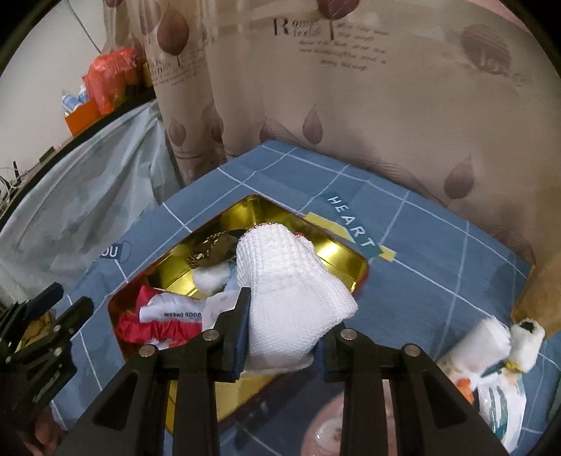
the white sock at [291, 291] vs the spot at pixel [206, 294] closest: The white sock at [291, 291]
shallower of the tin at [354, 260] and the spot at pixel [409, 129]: The tin at [354, 260]
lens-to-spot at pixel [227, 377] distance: 6.4 centimeters
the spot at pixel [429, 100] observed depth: 20.9 centimeters
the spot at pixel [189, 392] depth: 4.8 centimeters
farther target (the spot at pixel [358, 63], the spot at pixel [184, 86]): The spot at pixel [184, 86]
